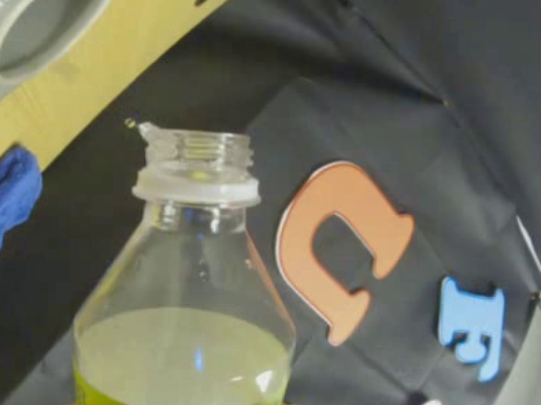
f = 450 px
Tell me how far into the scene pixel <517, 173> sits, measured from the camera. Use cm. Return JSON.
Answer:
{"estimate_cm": 101.2}
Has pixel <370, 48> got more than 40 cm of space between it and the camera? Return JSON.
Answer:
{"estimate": true}
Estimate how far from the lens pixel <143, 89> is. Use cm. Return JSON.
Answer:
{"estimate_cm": 62.0}
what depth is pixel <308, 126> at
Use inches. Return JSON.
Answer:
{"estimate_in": 30.7}
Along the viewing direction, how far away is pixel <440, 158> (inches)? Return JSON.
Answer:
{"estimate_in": 38.3}
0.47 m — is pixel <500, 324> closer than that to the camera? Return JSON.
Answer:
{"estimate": false}
